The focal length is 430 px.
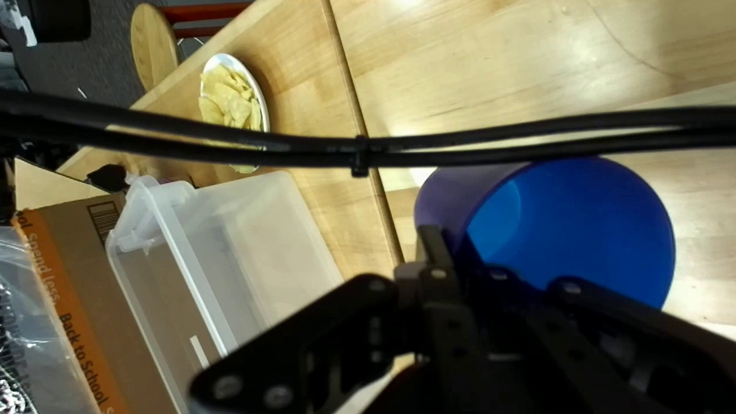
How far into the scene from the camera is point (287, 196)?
1.612ft

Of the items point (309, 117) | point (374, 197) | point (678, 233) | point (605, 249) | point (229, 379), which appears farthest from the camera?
point (309, 117)

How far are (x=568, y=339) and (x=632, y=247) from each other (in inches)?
4.18

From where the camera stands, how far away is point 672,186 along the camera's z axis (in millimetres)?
243

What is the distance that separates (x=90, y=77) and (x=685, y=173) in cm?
477.0

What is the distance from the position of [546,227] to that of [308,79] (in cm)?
29.4

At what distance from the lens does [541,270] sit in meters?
0.208

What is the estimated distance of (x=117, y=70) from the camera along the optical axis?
3.503 metres

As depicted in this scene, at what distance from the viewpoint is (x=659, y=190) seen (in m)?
0.248

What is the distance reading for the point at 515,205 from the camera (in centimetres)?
22.8

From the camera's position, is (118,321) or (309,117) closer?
(309,117)

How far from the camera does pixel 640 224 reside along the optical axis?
17.1 cm

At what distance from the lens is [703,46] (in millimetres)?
215

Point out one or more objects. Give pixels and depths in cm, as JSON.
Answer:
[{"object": "blue cup", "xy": [570, 223], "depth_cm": 20.0}]

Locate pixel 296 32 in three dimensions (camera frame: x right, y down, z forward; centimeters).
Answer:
(-6.9, -16.9, 41.9)

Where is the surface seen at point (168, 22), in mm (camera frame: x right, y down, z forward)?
(-605, -562, 1313)

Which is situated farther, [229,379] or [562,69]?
[562,69]

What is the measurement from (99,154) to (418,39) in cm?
97.3
